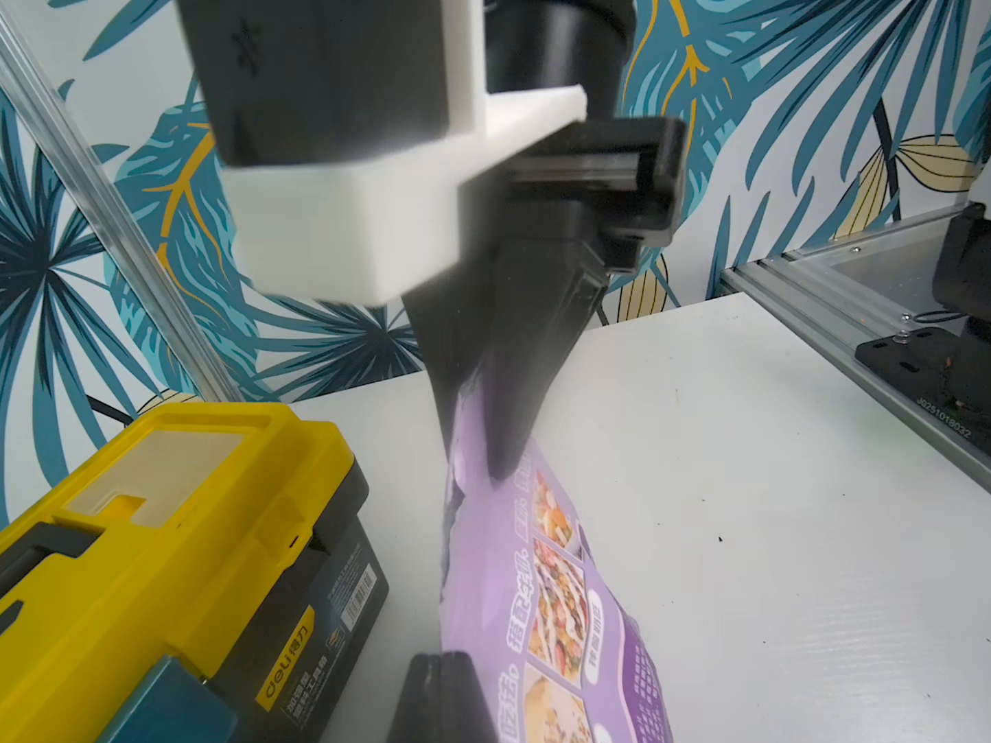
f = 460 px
Measured against the claw, the lilac pouch lies right.
The fingertips would draw level with the lilac pouch after a forward move of 4.1 cm.
Measured at the fingertips, my distance to the yellow-and-black toolbox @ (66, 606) is 20.1 cm.
